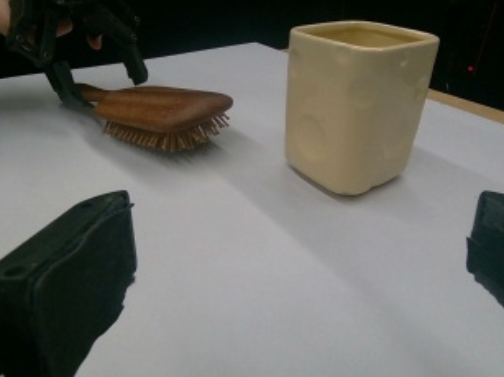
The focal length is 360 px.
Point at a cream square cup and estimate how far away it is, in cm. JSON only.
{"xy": [358, 107], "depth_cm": 22.2}
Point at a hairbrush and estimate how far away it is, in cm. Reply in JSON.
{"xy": [156, 107], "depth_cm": 30.0}
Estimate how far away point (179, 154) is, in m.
0.323
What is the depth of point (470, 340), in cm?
17.0
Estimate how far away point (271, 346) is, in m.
0.167
